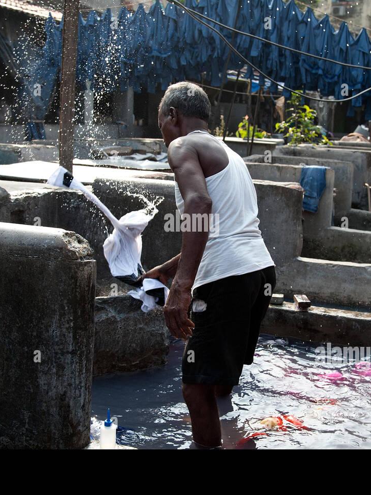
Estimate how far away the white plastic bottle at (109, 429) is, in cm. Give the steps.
Opposite edges: (109, 409), (107, 449)
Real size ~ 16.3 cm
Size in the image = sqrt((109 - 107)**2 + (449 - 409)**2) = 40 px
Focal length ~ 590 px
Distance = focal length * real size / size in the image = 590 * 16.3 / 40 = 240.4 cm
